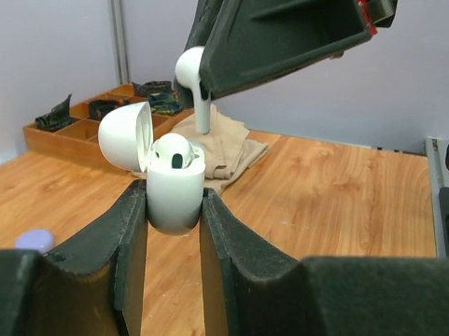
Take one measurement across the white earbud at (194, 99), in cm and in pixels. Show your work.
True size ~ 3.0 cm
Endpoints: (188, 49), (199, 133)
Apparent size = sqrt((199 - 188)**2 + (133 - 49)**2) = 85 px
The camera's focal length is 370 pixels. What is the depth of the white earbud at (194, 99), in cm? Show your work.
Distance from the camera = focal length * true size / apparent size = 370 * 3.0 / 85 = 13.1 cm
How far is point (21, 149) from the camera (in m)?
0.772
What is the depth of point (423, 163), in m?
0.621
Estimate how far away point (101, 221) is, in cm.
10.1
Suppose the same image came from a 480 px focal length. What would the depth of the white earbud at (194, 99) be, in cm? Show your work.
Distance from the camera = focal length * true size / apparent size = 480 * 3.0 / 85 = 16.9 cm
